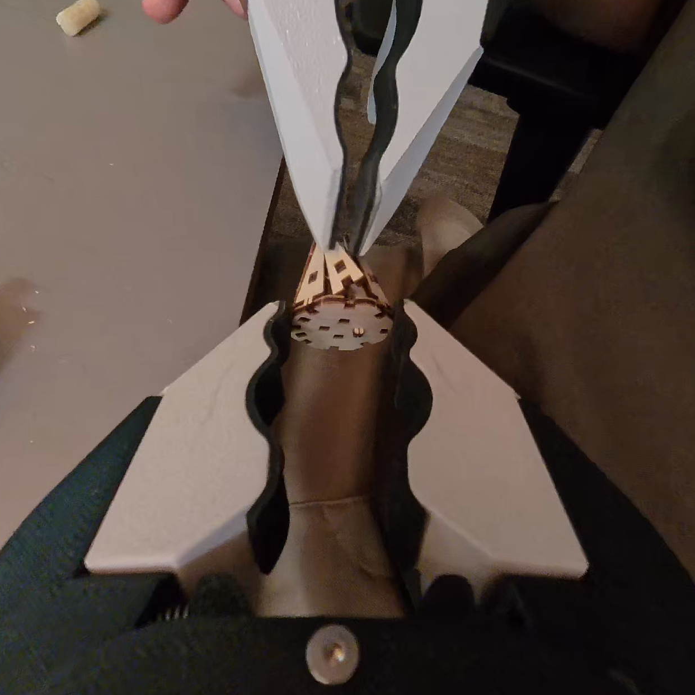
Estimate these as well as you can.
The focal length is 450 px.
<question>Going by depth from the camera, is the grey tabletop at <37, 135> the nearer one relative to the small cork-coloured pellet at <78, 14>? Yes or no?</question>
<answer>Yes</answer>
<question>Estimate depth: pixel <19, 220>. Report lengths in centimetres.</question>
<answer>It's roughly 17.5 centimetres from the lens.</answer>
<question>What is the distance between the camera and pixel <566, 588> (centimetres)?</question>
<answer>Roughly 6.1 centimetres.</answer>
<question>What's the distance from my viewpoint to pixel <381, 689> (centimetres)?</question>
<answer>About 4.8 centimetres.</answer>
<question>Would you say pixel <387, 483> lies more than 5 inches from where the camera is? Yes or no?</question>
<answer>Yes</answer>
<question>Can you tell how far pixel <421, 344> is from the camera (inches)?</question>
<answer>Approximately 4.3 inches.</answer>
